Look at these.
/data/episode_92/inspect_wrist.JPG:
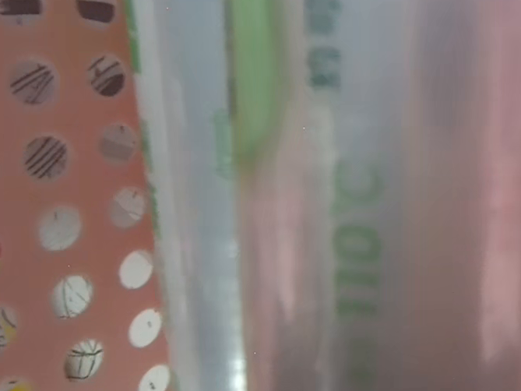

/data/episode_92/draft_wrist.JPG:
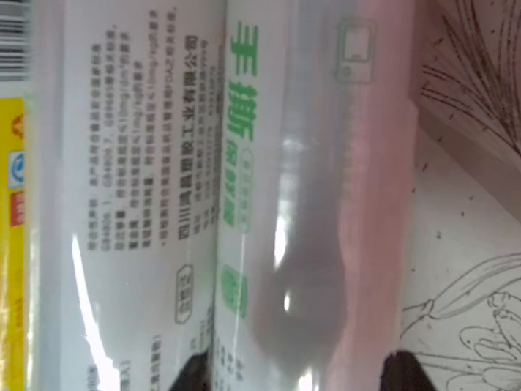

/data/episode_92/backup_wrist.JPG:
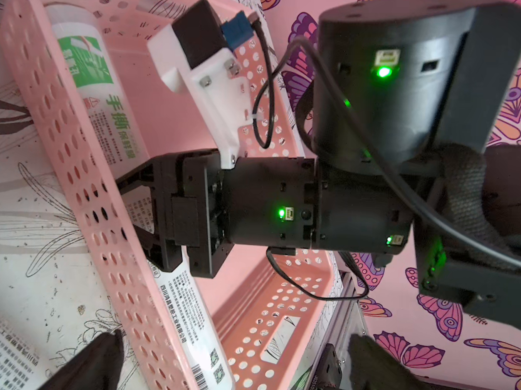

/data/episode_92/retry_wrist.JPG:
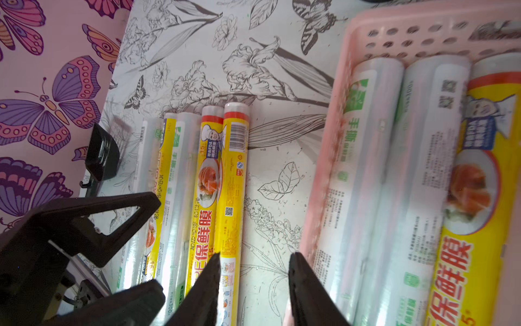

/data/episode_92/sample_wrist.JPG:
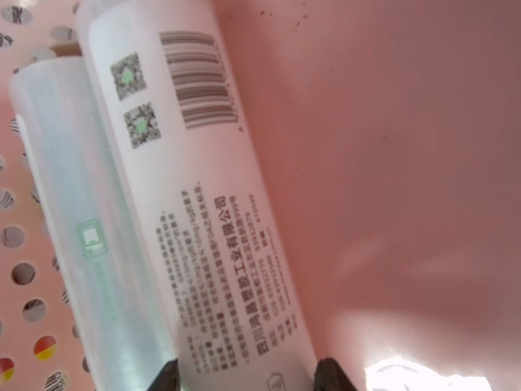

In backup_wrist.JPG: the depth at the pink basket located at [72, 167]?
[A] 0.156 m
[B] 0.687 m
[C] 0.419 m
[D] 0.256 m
A
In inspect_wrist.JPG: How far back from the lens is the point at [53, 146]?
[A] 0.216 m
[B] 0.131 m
B
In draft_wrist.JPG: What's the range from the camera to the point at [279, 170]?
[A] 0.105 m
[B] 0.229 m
A
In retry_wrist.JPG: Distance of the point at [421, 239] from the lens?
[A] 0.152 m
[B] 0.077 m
A
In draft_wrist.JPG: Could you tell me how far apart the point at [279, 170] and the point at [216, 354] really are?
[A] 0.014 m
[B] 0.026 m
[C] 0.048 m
C
